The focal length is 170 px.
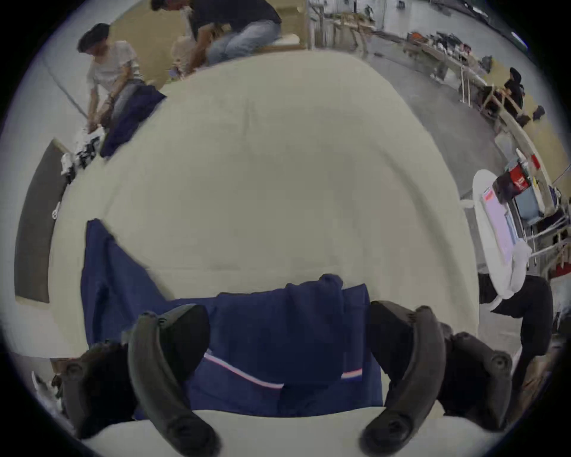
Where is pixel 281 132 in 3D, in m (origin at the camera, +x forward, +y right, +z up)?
(0.233, -0.006, 0.148)

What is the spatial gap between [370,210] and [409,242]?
2.44 inches

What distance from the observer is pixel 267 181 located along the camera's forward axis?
0.674 feet

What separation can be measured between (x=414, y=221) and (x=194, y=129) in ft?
1.315

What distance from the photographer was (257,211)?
0.194 metres

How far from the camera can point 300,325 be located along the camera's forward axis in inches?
3.62

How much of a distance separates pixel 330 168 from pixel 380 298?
0.539 feet

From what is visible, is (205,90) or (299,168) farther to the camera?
(205,90)

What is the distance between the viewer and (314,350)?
0.286 feet

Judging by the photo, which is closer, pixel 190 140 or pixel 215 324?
pixel 215 324

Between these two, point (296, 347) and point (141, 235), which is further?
point (141, 235)

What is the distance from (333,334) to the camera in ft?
0.294

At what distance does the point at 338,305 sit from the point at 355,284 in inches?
2.96

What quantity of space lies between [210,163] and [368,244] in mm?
242

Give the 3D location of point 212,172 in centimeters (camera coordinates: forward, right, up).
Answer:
(22.1, -10.5, 8.1)

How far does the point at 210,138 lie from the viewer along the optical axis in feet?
0.813

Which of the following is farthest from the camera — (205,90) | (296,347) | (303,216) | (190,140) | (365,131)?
(205,90)

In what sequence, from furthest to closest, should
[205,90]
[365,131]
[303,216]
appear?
[205,90], [365,131], [303,216]

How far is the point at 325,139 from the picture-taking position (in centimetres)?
22.1

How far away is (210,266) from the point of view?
0.179 m

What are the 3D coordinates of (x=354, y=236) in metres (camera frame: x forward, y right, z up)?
(0.174, 0.075, -0.008)

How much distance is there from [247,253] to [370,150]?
21.7cm

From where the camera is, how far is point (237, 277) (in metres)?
0.172
